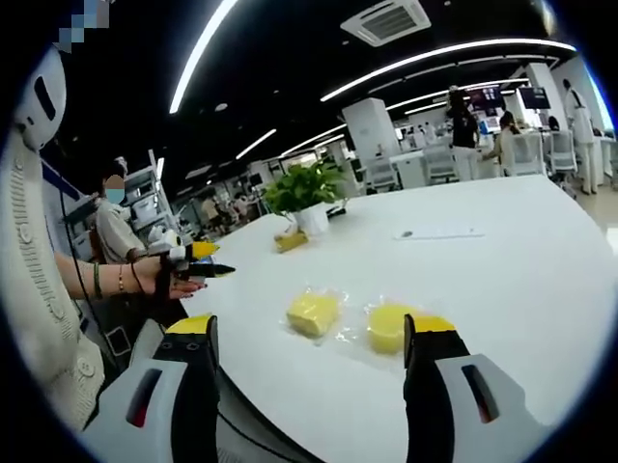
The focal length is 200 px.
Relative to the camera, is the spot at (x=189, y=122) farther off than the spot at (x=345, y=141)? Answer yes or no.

No

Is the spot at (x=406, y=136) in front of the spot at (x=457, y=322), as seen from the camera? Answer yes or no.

No

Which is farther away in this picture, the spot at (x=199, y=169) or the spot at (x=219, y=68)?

The spot at (x=199, y=169)

